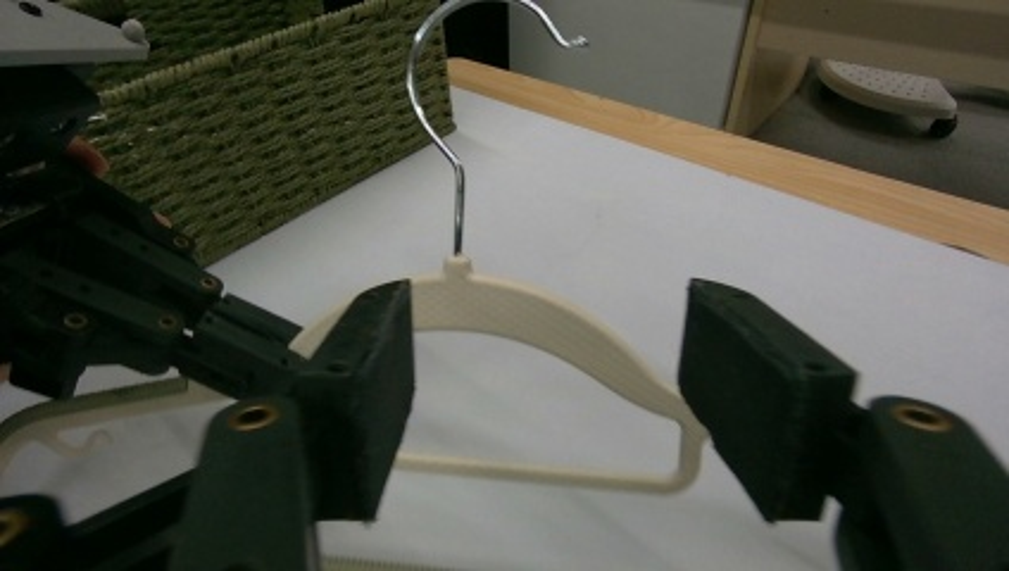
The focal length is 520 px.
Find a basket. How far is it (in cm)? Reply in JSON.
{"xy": [243, 134], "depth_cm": 32.4}
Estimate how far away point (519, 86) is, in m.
0.555
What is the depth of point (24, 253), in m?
0.148
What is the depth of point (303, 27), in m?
0.322
